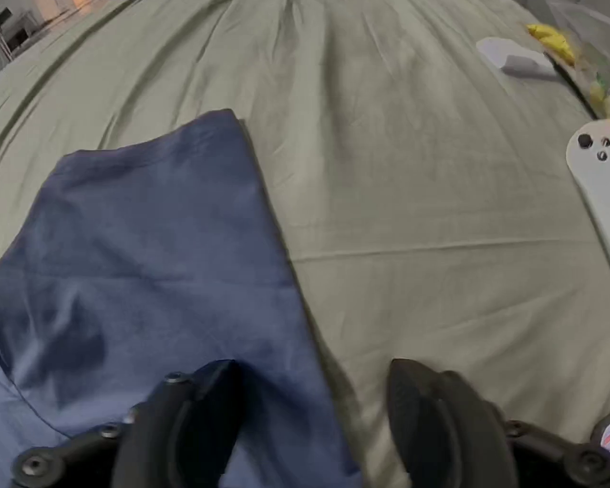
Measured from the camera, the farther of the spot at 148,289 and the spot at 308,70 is the spot at 308,70.
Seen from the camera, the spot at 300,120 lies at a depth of 144 millimetres.
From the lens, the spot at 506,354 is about 95 millimetres away.
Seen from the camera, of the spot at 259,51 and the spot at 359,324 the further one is the spot at 259,51.
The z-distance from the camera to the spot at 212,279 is 111 millimetres.
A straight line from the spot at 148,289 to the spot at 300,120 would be 119 millimetres long.
